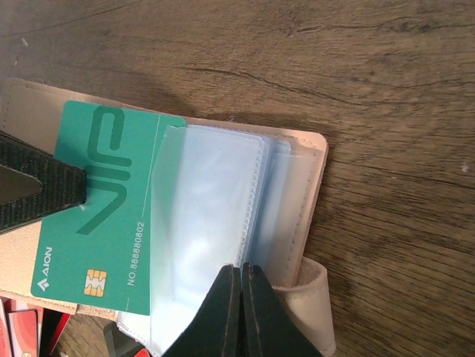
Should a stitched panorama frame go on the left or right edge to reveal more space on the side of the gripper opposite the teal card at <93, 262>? Right.
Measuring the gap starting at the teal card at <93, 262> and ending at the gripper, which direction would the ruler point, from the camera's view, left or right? Right.
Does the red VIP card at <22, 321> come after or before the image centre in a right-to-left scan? After.
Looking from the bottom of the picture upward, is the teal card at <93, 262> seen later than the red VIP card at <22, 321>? Yes.
